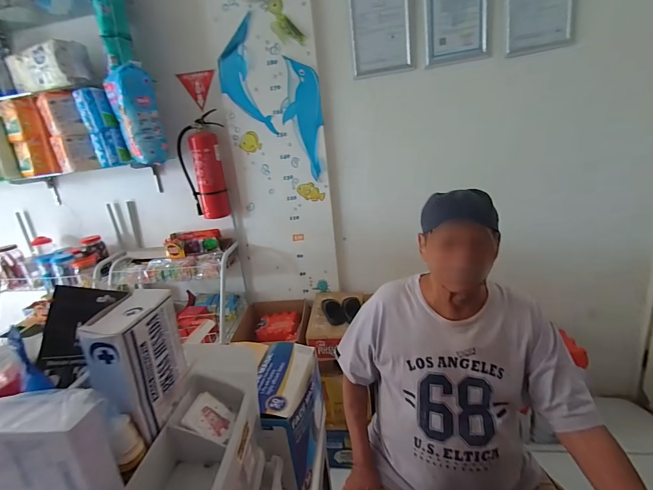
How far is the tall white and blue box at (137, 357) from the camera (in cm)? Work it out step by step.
Edges: (120, 300), (152, 442)
True size ≈ 11.3 cm
Size in the image = √((152 - 120)² + (442 - 300)²) = 146 px
Focal length ≈ 320 px
Depth = focal length × true size / size in the image = 320 × 11.3 / 146 = 24.8 cm
